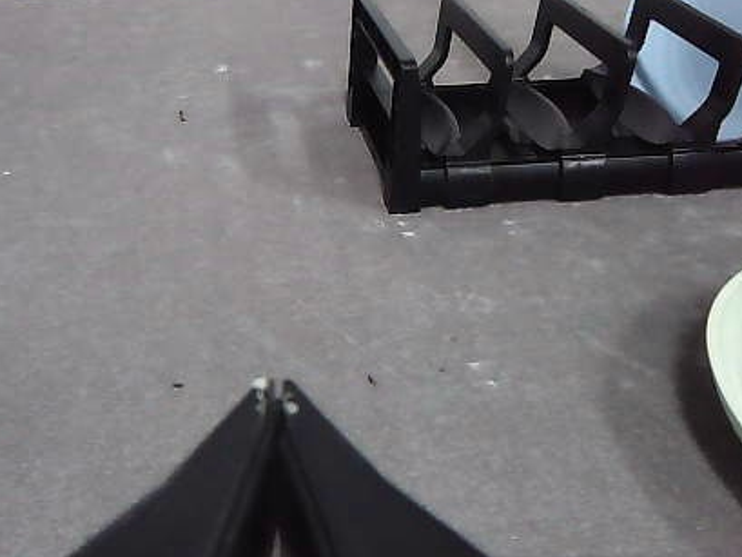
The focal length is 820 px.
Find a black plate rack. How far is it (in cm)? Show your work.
Pixel: (512, 136)
Endpoints: (591, 16), (596, 196)
Size in pixels = √((596 - 591)² + (196 - 16)²) = 180 px
True size ≈ 9.3 cm
Distance = focal length · true size / size in pixels = 820 · 9.3 / 180 = 42.4 cm
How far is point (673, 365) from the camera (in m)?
0.317
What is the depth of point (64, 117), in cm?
51.4
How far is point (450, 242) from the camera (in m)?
0.391
